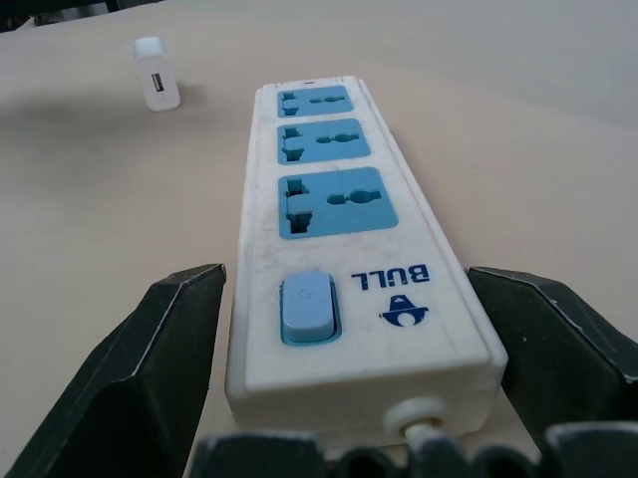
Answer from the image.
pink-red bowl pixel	pink-red bowl not found
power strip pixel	339,249
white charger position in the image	154,88
